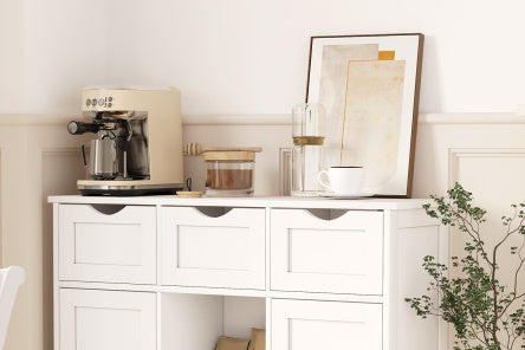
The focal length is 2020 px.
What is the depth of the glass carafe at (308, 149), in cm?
593.5
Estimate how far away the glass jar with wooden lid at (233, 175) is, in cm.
598.7
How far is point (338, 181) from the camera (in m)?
5.60
